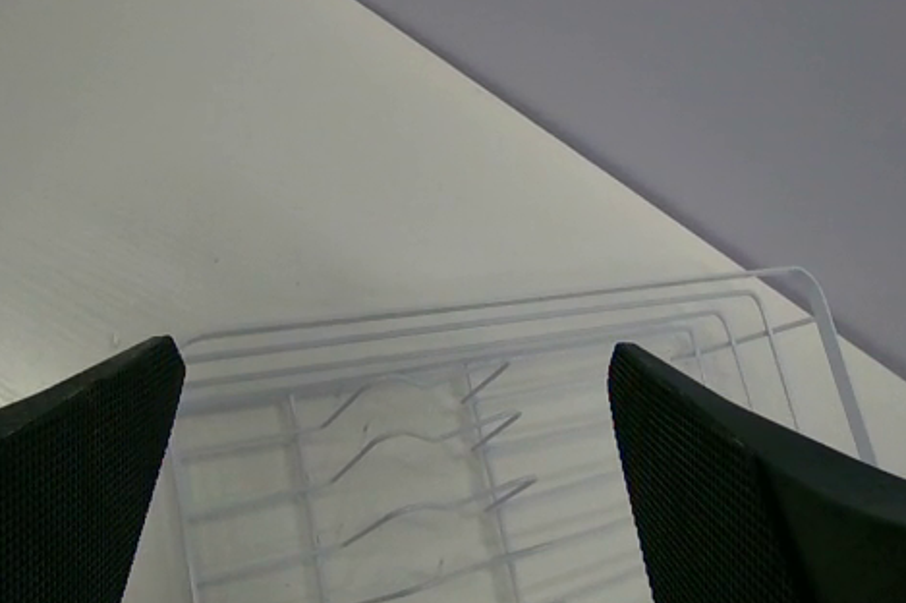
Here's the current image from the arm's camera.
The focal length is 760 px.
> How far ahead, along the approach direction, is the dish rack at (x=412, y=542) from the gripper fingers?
About 2.6 in.
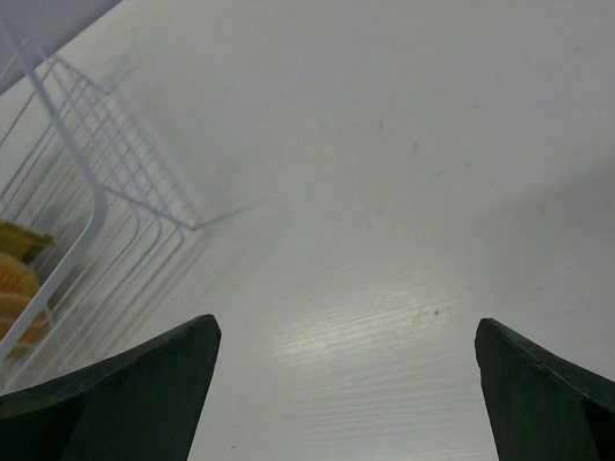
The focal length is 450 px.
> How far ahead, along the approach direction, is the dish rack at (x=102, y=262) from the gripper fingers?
About 9.0 in.
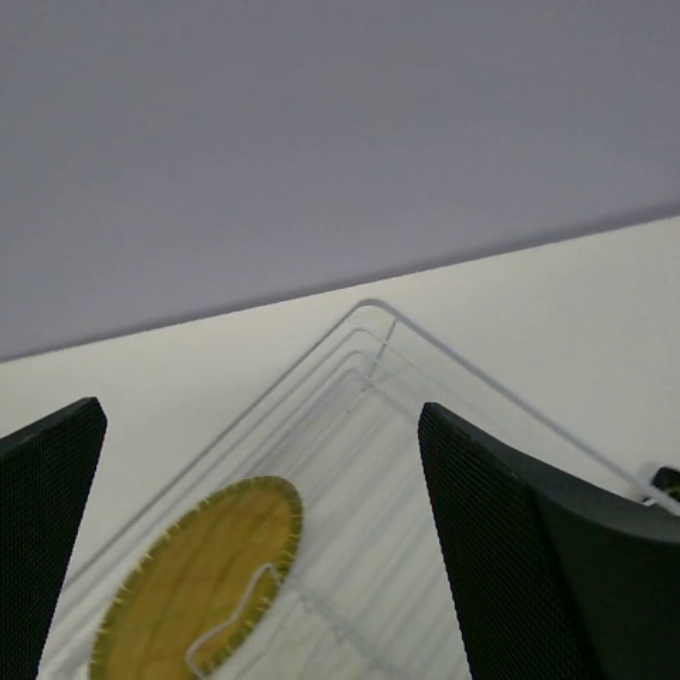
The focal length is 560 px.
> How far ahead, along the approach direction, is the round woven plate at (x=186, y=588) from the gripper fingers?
About 1.1 in.
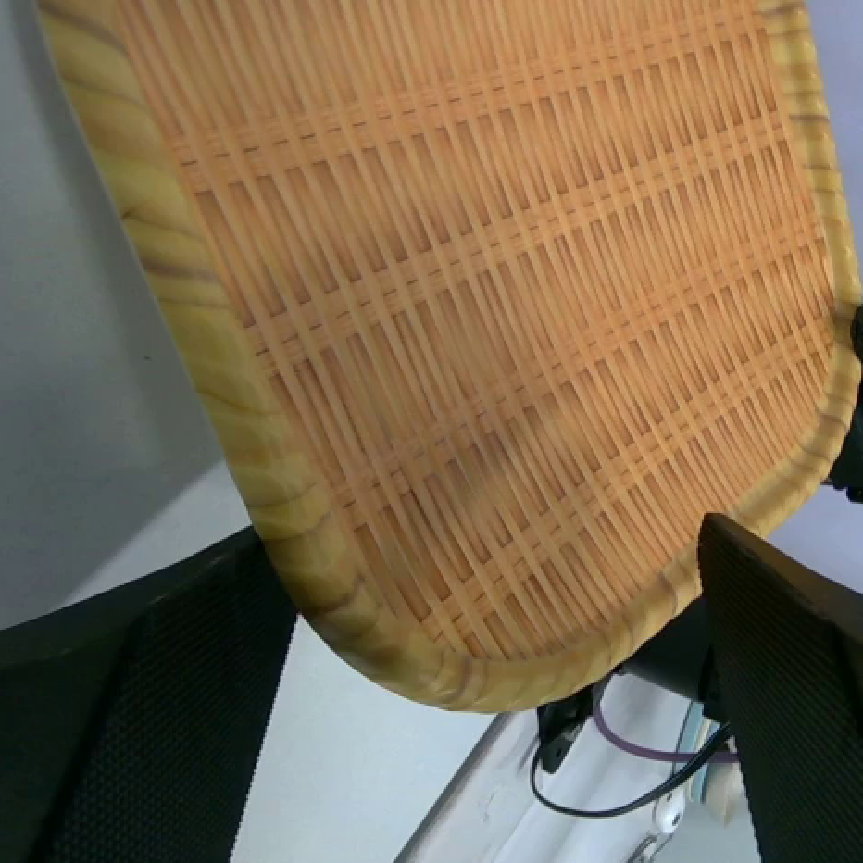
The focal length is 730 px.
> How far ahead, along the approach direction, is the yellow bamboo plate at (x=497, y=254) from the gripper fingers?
About 1.9 in.
